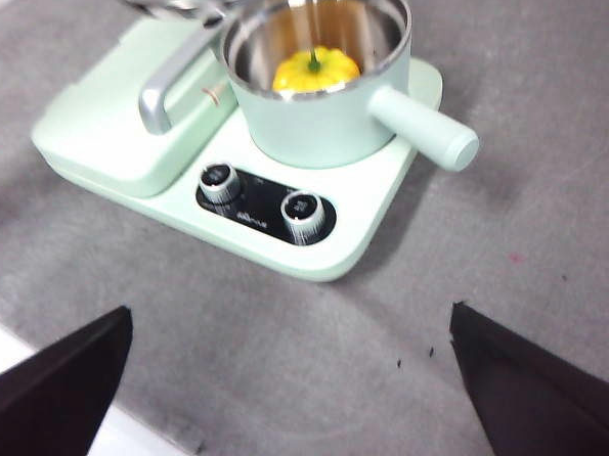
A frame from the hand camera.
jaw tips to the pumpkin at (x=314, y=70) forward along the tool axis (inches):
12.2
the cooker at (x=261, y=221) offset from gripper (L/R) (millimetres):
left 24
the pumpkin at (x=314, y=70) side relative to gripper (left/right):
right
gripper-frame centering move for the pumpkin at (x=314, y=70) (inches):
right 0.8 and up 1.6
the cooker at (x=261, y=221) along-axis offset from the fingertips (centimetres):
24.6
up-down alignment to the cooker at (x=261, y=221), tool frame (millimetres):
down 75
